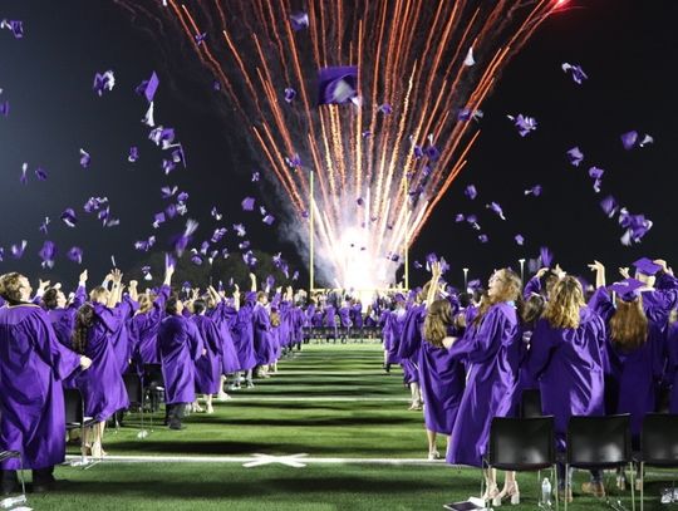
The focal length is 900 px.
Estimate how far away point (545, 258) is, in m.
14.00
